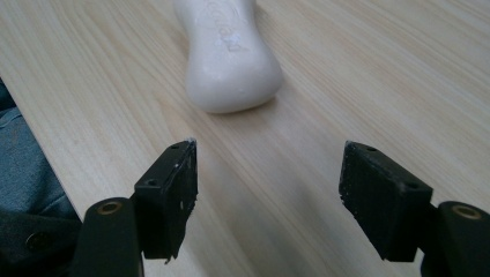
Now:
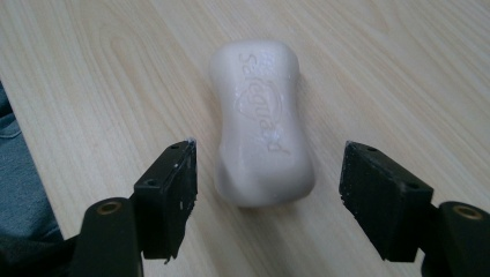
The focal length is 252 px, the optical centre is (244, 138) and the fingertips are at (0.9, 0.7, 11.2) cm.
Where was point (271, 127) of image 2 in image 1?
[229, 32]
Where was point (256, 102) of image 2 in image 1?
[214, 16]
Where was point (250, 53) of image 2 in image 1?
out of view
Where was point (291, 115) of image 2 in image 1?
[248, 23]
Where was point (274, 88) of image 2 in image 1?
[230, 4]
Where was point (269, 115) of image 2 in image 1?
[228, 24]
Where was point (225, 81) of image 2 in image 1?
[186, 5]
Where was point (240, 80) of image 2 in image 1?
[199, 1]
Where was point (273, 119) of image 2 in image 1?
[231, 26]
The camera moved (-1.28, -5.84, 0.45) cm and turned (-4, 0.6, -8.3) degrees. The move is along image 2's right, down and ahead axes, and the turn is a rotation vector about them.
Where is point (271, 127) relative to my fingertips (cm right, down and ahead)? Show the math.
Same point in image 1: (229, 32)
Lens distortion: small
Without the rotation = (229, 32) rotated by (4, -0.6, 8.3) degrees = (243, 9)
Shift in y = 9 - 127 = -118 px
Pixels from centre = 9 - 138 = -129 px
Depth = (focal length * move down - pixels from centre * move ahead) / shift = (252 * (-5.84) - (-129) * 0.45) / (-118) = (-1471.68 - (-58.05)) / (-118) = -1413.63 / (-118) = 12.0 cm
Right of the camera = (x - centre x) * depth / focal length = (271 - 244) * 12.0 / 252 = 1.3 cm
Down from the camera = (y - centre y) * depth / focal length = (127 - 138) * 12.0 / 252 = -0.5 cm
Offset = (right, down, depth) - fingertips = (1.3, -0.5, 12.0) - (0.9, 0.7, 11.2) = (0.4, -1.2, 0.8) cm
If I closed now, would that point be between the fingertips? maybe
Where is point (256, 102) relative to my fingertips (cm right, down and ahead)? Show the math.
Same point in image 1: (214, 16)
Lens distortion: small
Without the rotation = (214, 16) rotated by (4, -0.6, 8.3) degrees = (230, -10)
Shift in y = -10 - 102 = -112 px
Pixels from centre = -10 - 138 = -148 px
Depth = (focal length * move down - pixels from centre * move ahead) / shift = (252 * (-5.84) - (-148) * 0.45) / (-112) = (-1471.68 - (-66.6)) / (-112) = -1405.08 / (-112) = 12.5 cm
Right of the camera = (x - centre x) * depth / focal length = (256 - 244) * 12.5 / 252 = 0.6 cm
Down from the camera = (y - centre y) * depth / focal length = (102 - 138) * 12.5 / 252 = -1.8 cm
Offset = (right, down, depth) - fingertips = (0.6, -1.8, 12.5) - (0.9, 0.7, 11.2) = (-0.3, -2.5, 1.3) cm
If I closed now, would that point be between the fingertips? no
